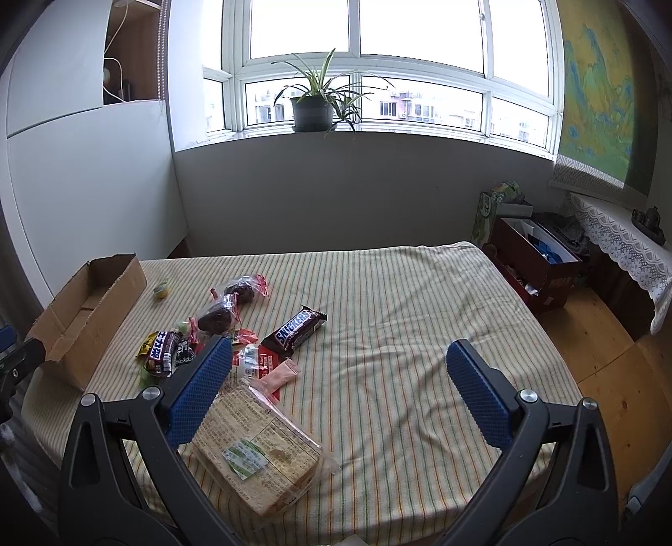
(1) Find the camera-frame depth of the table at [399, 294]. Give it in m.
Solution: 0.363
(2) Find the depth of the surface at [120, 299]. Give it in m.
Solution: 0.297
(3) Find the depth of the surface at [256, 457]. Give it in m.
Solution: 0.149
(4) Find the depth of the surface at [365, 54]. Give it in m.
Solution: 1.131
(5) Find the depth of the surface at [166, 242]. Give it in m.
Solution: 0.722
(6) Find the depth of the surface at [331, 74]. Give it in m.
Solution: 1.196
